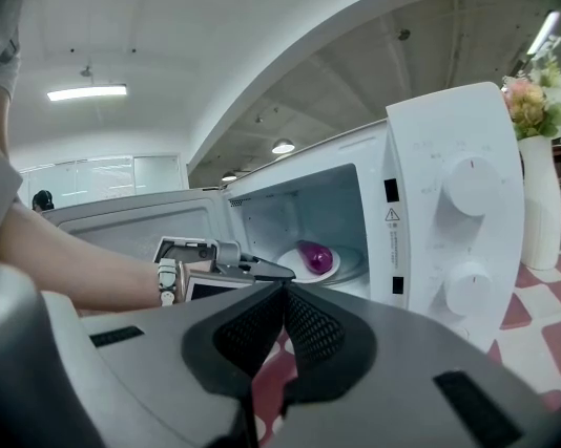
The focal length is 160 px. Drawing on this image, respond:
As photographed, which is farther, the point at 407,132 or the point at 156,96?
the point at 156,96

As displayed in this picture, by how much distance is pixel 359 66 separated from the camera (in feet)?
5.908

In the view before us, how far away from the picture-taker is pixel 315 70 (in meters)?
1.989

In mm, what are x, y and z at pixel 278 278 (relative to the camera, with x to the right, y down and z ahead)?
(-2, 74, 211)

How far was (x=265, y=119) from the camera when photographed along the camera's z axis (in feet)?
10.777

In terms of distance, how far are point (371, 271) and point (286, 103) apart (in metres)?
3.819

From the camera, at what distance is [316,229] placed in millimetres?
506

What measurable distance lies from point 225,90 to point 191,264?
232.7cm

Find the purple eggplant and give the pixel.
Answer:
(315, 255)

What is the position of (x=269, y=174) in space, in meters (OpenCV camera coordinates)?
(-0.018, -0.079, 0.246)

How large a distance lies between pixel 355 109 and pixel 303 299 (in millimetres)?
4619

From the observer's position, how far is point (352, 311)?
69mm

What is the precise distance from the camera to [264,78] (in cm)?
115.6

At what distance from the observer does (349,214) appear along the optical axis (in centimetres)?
42.4

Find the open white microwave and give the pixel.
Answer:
(454, 213)

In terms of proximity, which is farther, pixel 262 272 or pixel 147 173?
pixel 147 173

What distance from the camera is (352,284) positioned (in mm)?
225

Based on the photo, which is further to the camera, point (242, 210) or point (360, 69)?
point (360, 69)

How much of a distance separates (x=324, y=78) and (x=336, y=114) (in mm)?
1388
